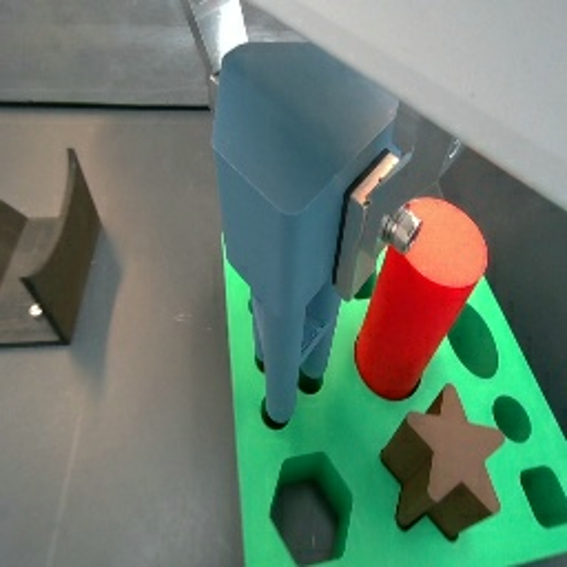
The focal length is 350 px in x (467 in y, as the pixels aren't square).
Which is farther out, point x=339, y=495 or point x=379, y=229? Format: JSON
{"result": "point x=339, y=495"}
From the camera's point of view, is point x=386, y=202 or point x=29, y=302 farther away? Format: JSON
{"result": "point x=29, y=302"}
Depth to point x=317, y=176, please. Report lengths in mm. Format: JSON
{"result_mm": 116}
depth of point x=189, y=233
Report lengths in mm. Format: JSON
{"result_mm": 383}
